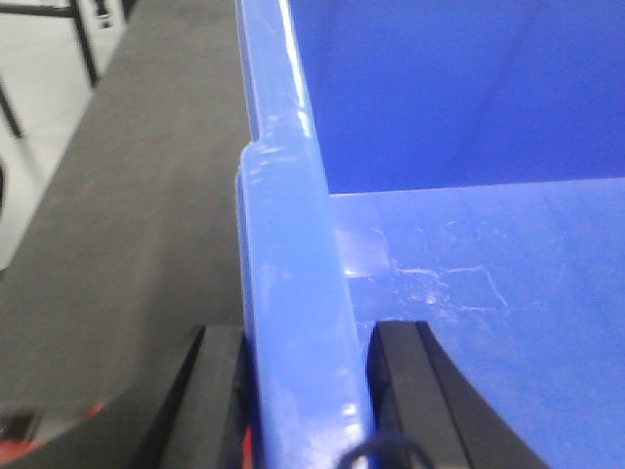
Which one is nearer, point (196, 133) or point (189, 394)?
point (189, 394)

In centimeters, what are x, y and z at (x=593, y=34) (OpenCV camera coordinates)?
(15.5, -9.4, 25.7)

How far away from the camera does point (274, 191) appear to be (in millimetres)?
115

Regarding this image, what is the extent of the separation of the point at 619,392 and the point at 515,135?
158mm

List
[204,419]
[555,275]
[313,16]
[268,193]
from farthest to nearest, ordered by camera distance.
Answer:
[555,275]
[313,16]
[268,193]
[204,419]

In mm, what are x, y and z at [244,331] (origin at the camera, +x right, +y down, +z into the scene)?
(-11, 24, 99)

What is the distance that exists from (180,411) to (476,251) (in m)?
0.273

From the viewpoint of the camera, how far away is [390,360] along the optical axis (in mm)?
89

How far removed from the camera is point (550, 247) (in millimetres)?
323

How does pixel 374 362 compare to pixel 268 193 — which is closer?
pixel 374 362

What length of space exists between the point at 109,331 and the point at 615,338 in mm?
432

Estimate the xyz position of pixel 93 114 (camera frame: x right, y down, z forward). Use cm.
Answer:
(-31.9, -15.2, 75.7)

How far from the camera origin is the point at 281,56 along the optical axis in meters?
0.151

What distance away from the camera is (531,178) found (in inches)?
13.54

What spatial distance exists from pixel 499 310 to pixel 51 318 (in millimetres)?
427

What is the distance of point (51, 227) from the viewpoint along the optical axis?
58.9 centimetres

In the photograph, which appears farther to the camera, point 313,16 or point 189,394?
point 313,16

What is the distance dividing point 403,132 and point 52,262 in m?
0.438

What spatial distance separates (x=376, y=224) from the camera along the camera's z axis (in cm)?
32.4

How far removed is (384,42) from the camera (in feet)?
0.795

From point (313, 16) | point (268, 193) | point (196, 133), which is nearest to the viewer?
point (268, 193)

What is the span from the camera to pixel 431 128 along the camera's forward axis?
0.294 m

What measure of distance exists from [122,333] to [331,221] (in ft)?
1.432
